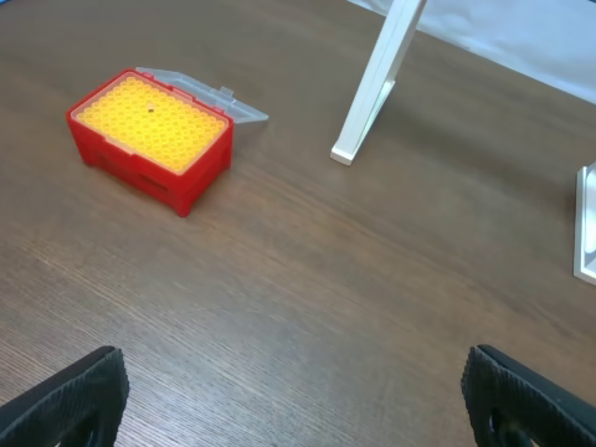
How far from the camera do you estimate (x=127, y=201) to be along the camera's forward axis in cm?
37.0

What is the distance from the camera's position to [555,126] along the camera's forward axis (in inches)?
21.79

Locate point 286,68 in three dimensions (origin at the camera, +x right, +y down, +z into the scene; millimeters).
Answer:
(-15, -196, 517)

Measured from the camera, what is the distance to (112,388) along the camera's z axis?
9.1 cm

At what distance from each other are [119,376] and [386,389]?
0.882ft

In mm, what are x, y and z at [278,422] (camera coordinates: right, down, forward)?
(-14, 145, 293)

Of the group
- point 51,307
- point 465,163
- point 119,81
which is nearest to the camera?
point 51,307

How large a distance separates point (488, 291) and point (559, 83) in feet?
1.335

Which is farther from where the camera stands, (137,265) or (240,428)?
(137,265)

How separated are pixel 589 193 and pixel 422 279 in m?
0.247

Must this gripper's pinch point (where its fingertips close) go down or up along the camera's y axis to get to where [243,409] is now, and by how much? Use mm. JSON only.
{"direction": "down", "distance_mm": 104}

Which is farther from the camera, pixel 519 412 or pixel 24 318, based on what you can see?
pixel 24 318

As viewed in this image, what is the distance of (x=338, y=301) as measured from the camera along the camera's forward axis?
0.355 m

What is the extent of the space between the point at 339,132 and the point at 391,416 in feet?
0.990

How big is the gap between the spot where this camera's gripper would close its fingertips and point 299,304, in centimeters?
25.0

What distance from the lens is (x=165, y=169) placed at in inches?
13.00

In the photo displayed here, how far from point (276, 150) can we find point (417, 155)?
0.544 feet

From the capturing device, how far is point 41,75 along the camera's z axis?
0.437 meters

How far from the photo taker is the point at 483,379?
0.296 ft

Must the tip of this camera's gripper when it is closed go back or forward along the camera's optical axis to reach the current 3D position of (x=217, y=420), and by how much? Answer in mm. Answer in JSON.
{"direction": "forward", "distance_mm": 187}

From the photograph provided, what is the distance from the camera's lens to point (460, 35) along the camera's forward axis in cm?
61.9

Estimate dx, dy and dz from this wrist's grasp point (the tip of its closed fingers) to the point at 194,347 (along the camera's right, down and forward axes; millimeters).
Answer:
(-79, 64, 212)

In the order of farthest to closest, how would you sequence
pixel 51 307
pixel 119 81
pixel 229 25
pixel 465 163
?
1. pixel 229 25
2. pixel 465 163
3. pixel 119 81
4. pixel 51 307

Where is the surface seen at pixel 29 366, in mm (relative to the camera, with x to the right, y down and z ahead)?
(-190, 102, 283)

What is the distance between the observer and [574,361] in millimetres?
363

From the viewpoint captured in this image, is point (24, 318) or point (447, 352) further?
point (447, 352)

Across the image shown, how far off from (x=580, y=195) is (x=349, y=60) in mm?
329
